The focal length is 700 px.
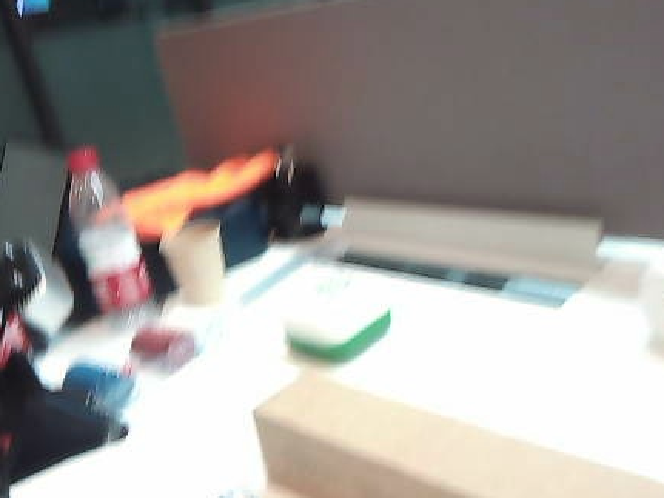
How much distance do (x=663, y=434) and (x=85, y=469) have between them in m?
0.456

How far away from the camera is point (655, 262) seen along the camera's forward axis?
59.4 cm

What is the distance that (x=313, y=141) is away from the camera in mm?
1021

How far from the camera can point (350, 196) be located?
1022 mm

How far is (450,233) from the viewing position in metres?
0.873

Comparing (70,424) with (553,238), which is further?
(553,238)

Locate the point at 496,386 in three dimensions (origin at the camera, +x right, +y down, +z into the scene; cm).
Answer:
(13.9, 11.6, 60.3)

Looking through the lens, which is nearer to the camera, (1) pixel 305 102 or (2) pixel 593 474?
(2) pixel 593 474

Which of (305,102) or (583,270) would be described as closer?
(583,270)

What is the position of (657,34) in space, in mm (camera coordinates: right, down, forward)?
(299, -198, 656)

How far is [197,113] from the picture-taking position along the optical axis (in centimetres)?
117.8

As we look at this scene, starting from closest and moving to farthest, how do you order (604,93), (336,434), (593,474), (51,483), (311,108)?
(593,474), (336,434), (51,483), (604,93), (311,108)

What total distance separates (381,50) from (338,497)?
0.569 m

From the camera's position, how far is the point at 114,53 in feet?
10.503

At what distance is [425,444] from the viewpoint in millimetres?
444

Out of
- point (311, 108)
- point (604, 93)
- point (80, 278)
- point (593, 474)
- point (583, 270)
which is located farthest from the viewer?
point (311, 108)

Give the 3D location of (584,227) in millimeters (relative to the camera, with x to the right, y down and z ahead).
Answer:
(267, -23, 756)

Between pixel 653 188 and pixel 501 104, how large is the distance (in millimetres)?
182

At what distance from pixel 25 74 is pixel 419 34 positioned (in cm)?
257.9

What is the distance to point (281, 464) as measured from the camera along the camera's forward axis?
516 mm

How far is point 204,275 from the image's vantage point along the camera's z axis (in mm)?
852

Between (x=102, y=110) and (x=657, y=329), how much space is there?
9.811 ft

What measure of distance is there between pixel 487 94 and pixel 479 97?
12 millimetres
